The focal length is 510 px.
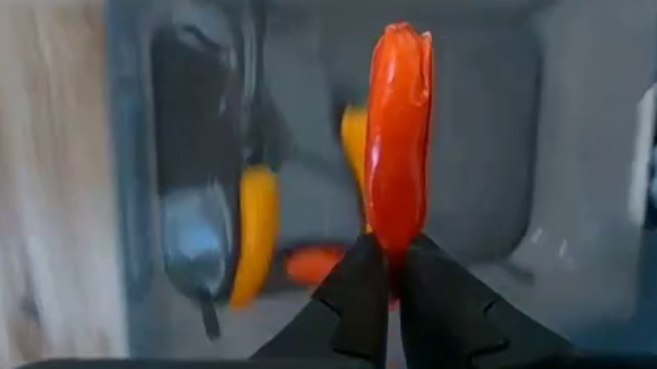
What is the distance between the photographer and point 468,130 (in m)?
0.23

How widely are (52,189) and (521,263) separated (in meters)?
0.21

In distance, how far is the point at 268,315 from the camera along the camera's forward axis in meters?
0.21

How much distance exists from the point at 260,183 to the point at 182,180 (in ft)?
0.10

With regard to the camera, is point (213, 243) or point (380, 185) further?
point (213, 243)

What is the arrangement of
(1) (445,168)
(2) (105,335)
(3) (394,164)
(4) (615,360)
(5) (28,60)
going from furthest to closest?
(1) (445,168) > (2) (105,335) > (5) (28,60) > (3) (394,164) > (4) (615,360)

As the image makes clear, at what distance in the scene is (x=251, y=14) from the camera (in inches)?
7.49

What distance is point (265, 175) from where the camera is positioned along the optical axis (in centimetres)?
20.0

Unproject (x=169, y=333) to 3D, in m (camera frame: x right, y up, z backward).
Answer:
(-0.063, -0.059, -0.203)

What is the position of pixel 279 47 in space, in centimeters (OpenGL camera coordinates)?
(-1.9, 5.3, -19.6)

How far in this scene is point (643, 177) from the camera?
278 millimetres

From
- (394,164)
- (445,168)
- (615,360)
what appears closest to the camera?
(615,360)

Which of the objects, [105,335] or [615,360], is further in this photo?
[105,335]

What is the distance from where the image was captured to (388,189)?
9.1 centimetres

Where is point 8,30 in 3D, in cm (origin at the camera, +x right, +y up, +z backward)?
(-10.4, 5.0, -16.6)

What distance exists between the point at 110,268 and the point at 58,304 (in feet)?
0.07

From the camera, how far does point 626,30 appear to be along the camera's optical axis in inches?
10.05

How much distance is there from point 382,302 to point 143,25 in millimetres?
148

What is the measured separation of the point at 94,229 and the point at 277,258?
0.229ft

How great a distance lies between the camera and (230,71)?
192 mm

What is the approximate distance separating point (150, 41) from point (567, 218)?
21.3 cm

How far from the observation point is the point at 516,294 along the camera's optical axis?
9.45 inches

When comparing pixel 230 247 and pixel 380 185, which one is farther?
pixel 230 247
